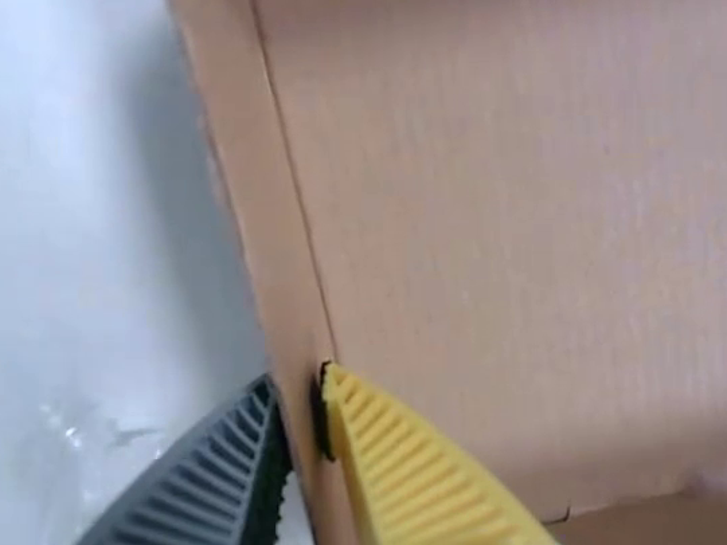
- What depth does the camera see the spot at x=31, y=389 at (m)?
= 0.149
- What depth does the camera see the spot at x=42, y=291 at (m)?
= 0.144
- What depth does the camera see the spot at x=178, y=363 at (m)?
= 0.147
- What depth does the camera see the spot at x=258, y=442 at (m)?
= 0.104
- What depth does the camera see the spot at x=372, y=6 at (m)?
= 0.146
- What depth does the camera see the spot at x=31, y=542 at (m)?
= 0.159
